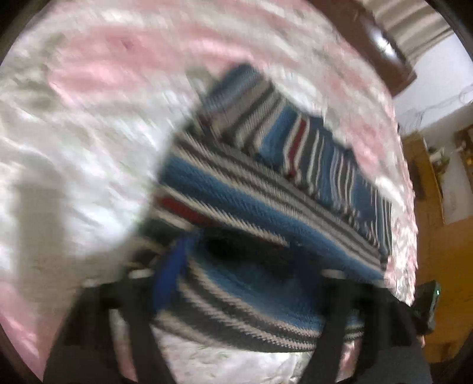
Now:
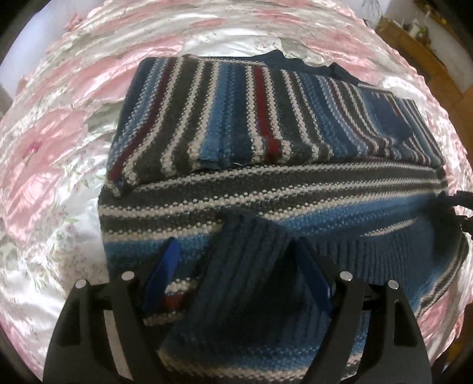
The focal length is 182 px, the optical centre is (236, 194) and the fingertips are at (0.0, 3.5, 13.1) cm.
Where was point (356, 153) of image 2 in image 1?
[331, 205]
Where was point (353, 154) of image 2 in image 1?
[329, 204]
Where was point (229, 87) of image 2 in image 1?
[284, 122]
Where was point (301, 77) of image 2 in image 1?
[325, 142]
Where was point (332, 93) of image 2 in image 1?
[337, 163]
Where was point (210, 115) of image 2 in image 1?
[268, 130]
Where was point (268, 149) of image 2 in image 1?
[289, 171]
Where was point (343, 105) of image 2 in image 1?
[339, 174]
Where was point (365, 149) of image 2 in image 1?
[338, 207]
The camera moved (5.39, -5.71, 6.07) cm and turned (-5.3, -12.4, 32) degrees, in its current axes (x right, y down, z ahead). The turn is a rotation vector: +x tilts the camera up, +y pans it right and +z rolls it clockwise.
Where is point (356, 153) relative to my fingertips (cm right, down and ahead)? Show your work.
Same point in image 1: (331, 205)
Lens distortion: noticeable, but triangulation still works here
Corrected for the turn = (331, 205) rotated by (5.3, 12.4, -32) degrees = (373, 117)
Disparity in y = 117 - 153 = -36 px
Pixels from centre = 117 - 194 = -77 px
Depth = (focal length * move down - pixels from centre * move ahead) / disparity = (182 * (-5.71) - (-77) * 6.07) / (-36) = (-1039.22 - (-467.39)) / (-36) = -571.83 / (-36) = 15.9 cm
Right of the camera: about 12.6 cm
Down from the camera: about -4.4 cm
From the fingertips = (right, down, depth) - fingertips = (12.6, -4.4, 15.9) - (0.0, 3.5, 13.1) = (12.6, -7.9, 2.8) cm
Would closing now pinch that exact spot? no
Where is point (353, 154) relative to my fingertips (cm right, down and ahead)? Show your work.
Same point in image 1: (329, 204)
Lens distortion: noticeable, but triangulation still works here
Corrected for the turn = (329, 204) rotated by (5.3, 12.4, -32) degrees = (370, 117)
Disparity in y = 117 - 154 = -37 px
Pixels from centre = 117 - 194 = -77 px
Depth = (focal length * move down - pixels from centre * move ahead) / disparity = (182 * (-5.71) - (-77) * 6.07) / (-37) = (-1039.22 - (-467.39)) / (-37) = -571.83 / (-37) = 15.5 cm
Right of the camera: about 11.9 cm
Down from the camera: about -4.1 cm
From the fingertips = (right, down, depth) - fingertips = (11.9, -4.1, 15.5) - (0.0, 3.5, 13.1) = (11.9, -7.6, 2.4) cm
Would closing now pinch that exact spot? no
